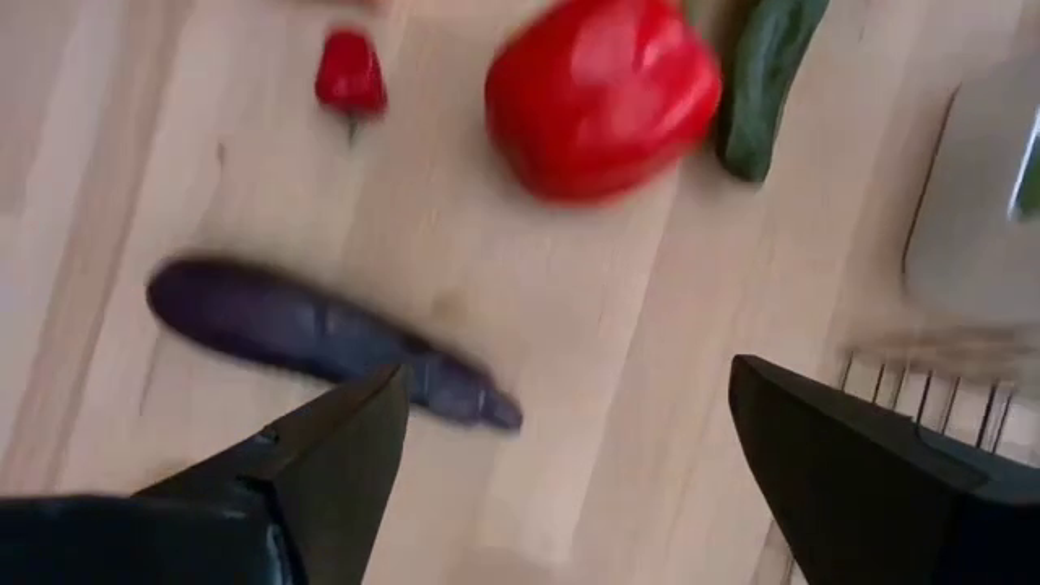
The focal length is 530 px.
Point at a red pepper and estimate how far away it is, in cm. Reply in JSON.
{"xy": [605, 80], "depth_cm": 18.0}
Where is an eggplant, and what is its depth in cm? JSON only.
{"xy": [239, 307], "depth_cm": 20.4}
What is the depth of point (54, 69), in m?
0.234
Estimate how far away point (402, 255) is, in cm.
24.6
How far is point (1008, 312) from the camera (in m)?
0.205
